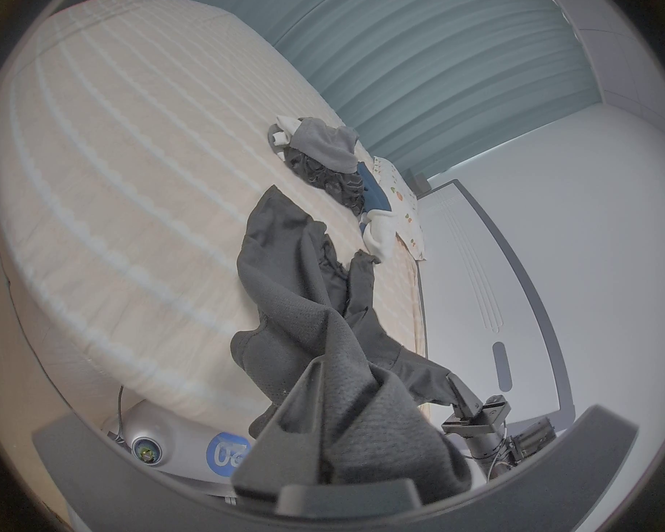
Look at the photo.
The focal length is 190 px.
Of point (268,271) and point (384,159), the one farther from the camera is point (384,159).
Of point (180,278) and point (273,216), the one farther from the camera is point (273,216).
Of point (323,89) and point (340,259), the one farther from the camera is point (323,89).
